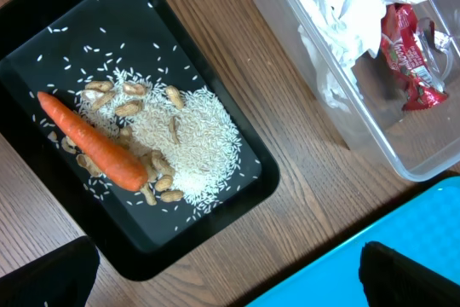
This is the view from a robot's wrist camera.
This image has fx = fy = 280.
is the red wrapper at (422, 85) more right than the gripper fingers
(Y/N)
Y
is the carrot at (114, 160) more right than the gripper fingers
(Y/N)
N
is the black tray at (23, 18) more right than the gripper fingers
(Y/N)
N
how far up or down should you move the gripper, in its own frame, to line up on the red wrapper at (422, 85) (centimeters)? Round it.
2 cm up
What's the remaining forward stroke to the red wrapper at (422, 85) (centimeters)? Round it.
17 cm
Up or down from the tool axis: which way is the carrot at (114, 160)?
down
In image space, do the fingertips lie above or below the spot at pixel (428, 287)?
above
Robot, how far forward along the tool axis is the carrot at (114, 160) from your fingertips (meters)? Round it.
0.16 m
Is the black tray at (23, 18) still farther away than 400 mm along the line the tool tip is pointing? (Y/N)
N
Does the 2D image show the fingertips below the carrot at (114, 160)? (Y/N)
Y
